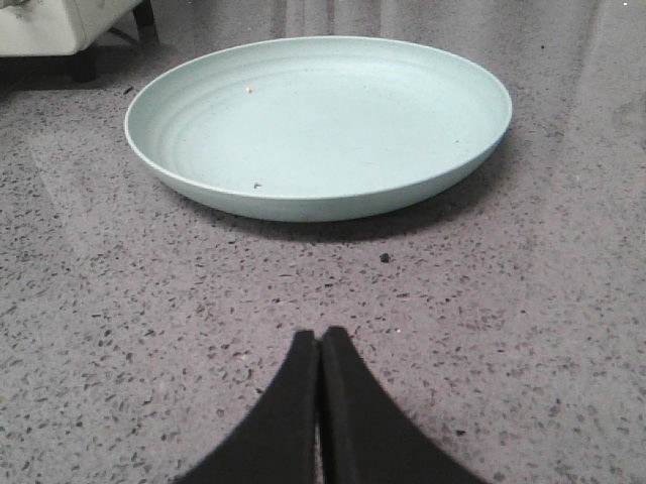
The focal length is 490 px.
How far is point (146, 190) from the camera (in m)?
0.249
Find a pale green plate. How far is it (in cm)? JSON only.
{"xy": [308, 128], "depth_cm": 29.0}
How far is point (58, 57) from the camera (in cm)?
39.7
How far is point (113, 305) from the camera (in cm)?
18.7
